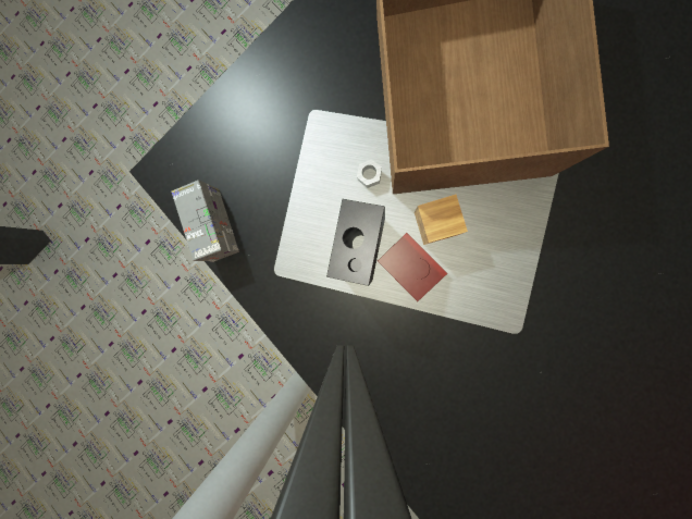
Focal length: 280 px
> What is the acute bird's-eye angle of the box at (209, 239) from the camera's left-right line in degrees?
Roughly 71 degrees
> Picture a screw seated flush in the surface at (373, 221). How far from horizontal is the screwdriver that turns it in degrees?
Roughly 90 degrees
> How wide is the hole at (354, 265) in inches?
Roughly 0.5 inches
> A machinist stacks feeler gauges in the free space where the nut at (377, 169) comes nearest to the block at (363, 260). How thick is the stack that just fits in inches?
Roughly 1.3 inches
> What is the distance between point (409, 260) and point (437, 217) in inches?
Roughly 2.3 inches
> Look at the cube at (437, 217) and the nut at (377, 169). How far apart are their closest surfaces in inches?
Roughly 2.0 inches
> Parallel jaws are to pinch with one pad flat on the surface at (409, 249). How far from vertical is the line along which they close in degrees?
Roughly 0 degrees
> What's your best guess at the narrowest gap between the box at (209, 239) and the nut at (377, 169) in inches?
Roughly 6.6 inches
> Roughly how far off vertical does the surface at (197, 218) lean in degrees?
Roughly 90 degrees
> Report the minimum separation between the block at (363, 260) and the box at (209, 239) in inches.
Roughly 5.1 inches
